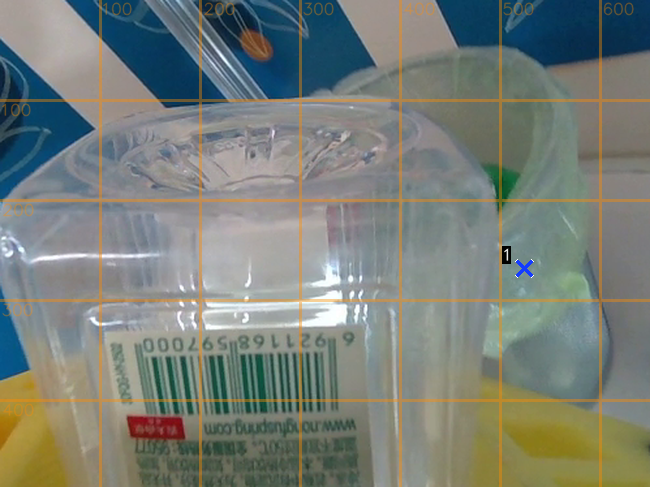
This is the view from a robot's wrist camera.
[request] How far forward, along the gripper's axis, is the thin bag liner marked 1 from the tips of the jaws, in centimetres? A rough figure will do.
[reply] Depth-wise, along the approach, the thin bag liner marked 1 lies in front of the fingers by 15 centimetres.
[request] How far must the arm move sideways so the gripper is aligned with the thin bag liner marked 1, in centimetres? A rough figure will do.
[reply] The left/right gap between the gripper fingers and the thin bag liner marked 1 measures 13 centimetres to the right.
